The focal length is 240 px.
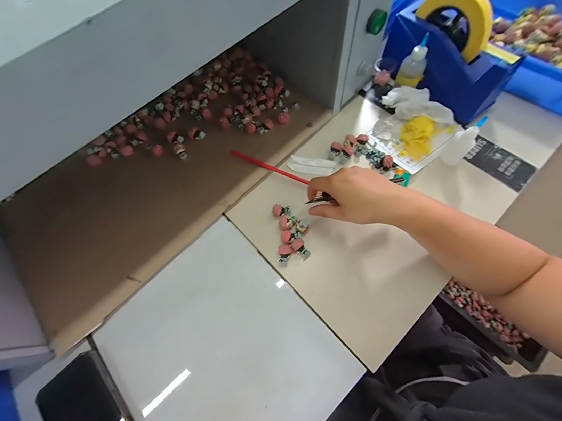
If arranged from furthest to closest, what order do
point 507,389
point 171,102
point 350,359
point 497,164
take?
point 171,102 → point 497,164 → point 350,359 → point 507,389

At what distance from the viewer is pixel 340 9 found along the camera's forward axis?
292 millimetres

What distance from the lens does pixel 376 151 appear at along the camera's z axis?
1.332 feet

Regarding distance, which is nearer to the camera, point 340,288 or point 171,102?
point 340,288

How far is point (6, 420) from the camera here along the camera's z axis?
0.290 meters

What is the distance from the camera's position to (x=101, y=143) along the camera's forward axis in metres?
0.429

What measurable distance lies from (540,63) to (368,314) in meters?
0.460

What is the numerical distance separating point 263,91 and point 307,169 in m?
0.176

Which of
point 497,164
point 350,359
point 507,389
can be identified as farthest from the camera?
point 497,164

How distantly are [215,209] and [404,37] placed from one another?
423 millimetres

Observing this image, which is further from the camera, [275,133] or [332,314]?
[275,133]

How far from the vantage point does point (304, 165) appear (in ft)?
1.351

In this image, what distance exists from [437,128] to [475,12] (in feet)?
0.499

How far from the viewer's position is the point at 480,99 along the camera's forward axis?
1.210 ft

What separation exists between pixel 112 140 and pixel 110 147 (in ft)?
0.049

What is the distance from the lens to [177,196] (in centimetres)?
40.0

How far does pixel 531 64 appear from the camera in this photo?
373mm

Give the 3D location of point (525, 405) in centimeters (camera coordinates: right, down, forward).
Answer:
(20.8, 16.6, 20.5)

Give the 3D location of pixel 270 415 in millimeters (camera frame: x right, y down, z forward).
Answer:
(-13, 243, 285)

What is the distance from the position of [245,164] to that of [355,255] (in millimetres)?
226

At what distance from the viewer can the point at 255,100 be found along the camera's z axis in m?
0.439

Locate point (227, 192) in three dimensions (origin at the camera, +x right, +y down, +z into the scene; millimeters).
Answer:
(-87, -29, 394)

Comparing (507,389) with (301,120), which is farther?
(301,120)
